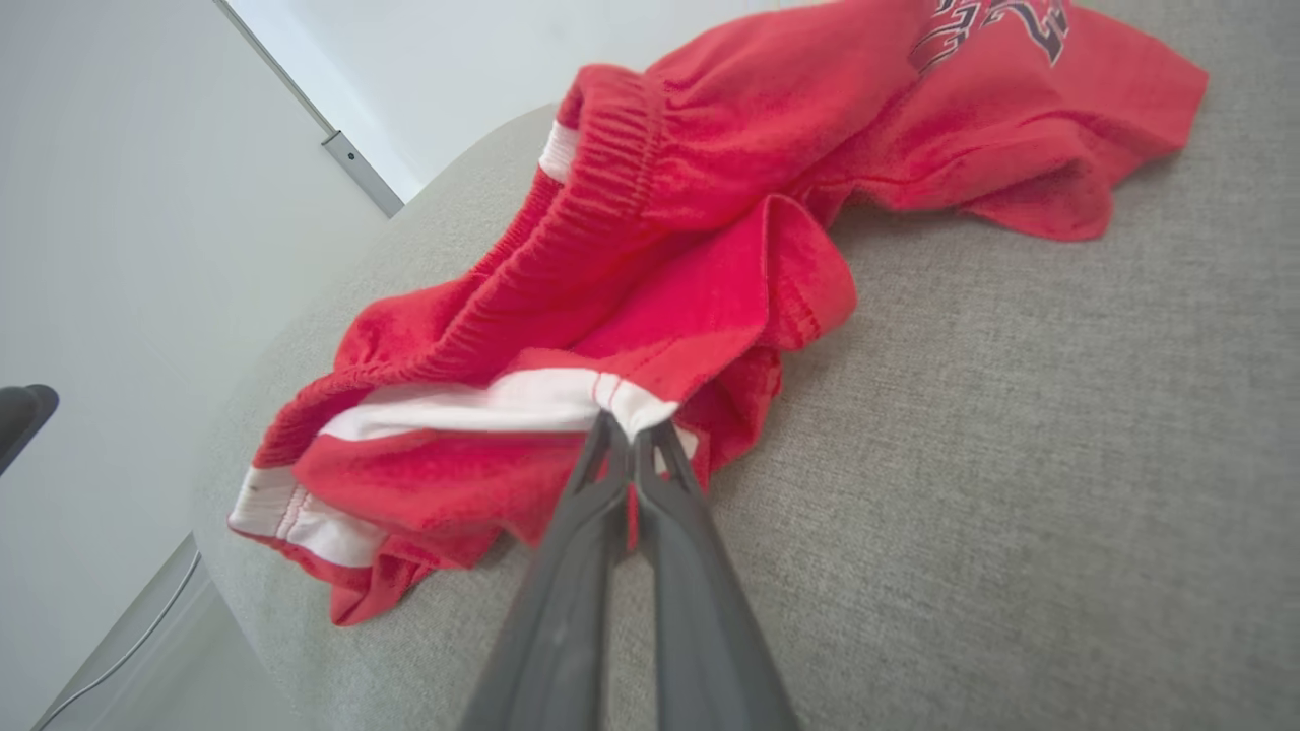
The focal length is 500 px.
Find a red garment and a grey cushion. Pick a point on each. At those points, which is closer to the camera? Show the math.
Red garment: at (981, 108), depth ≈ 13.4 cm
Grey cushion: at (1003, 509), depth ≈ 10.3 cm
Comparison: 10.3 < 13.4
Closer to the camera: grey cushion
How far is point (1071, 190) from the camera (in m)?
0.125
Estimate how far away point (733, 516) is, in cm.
13.3
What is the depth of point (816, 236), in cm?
12.1
